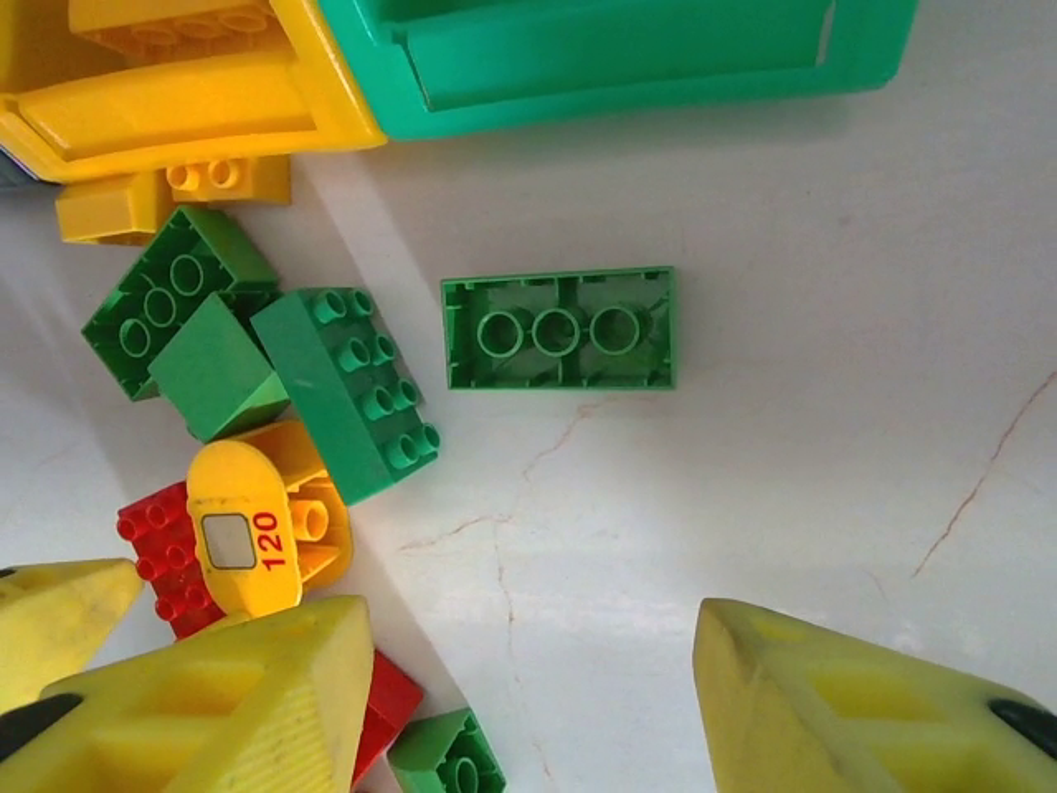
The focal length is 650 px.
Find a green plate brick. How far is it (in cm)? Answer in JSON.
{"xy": [597, 329], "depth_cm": 17.3}
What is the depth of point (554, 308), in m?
0.178
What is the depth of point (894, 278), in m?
0.168
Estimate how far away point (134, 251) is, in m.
0.238
